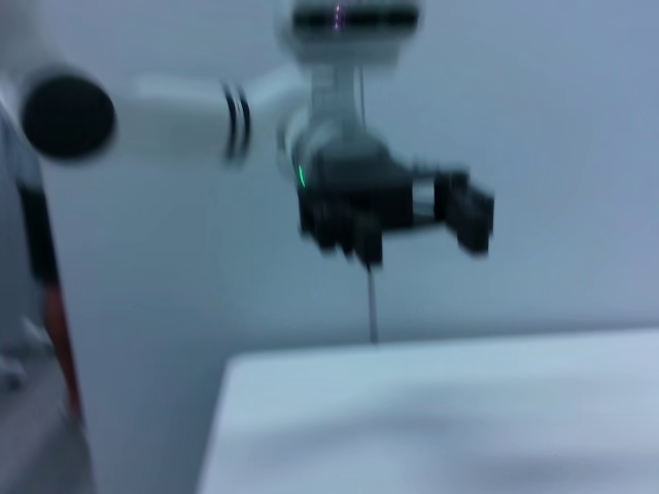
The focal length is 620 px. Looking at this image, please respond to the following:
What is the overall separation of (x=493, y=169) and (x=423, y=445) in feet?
1.204

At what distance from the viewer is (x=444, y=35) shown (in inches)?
29.14

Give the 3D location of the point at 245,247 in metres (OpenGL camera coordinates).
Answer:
(-0.116, 0.001, -0.794)

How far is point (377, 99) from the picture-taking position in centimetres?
75.6

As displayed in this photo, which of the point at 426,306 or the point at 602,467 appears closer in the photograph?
the point at 602,467

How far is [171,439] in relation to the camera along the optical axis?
84.6 cm

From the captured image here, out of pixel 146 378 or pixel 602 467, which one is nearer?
pixel 602 467

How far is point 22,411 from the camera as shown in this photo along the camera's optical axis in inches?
76.48

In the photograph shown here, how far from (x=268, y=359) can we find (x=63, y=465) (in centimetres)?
119.5

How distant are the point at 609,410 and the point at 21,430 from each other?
1.750 meters

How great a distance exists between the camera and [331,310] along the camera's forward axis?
0.815 m

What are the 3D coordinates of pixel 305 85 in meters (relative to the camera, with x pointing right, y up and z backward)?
(-0.025, 0.128, -0.493)

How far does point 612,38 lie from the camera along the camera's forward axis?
745 mm

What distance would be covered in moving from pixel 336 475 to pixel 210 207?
38.1cm

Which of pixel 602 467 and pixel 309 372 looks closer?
pixel 602 467

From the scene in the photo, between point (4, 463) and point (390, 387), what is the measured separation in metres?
1.447

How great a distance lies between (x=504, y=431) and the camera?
0.588 meters

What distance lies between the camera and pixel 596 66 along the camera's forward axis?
75.4cm

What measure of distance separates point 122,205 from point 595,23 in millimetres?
608

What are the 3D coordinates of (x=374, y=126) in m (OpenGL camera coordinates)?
(0.046, 0.150, -0.763)

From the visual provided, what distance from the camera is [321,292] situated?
81.0 centimetres
